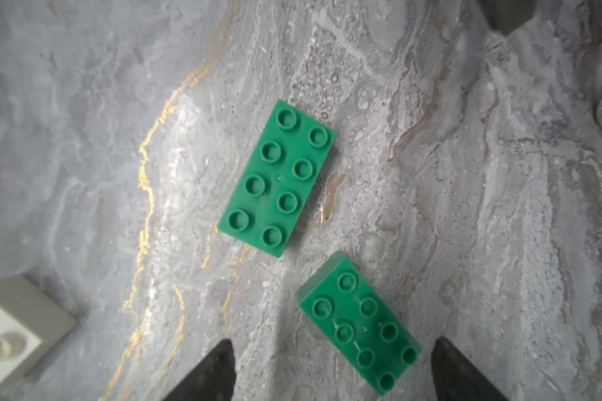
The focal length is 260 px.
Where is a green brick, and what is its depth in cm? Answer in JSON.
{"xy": [341, 303], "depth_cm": 13.0}
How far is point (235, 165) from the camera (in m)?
0.137
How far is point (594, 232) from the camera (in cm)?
18.7
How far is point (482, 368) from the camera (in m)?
0.168
